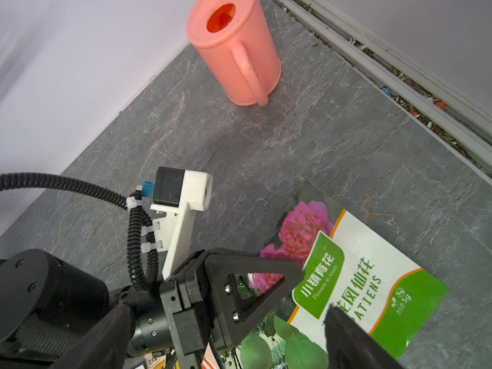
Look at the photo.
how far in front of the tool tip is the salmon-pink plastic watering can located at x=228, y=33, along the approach 0.238 metres
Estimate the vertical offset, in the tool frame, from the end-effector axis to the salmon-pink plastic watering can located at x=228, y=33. up by 0.122 metres
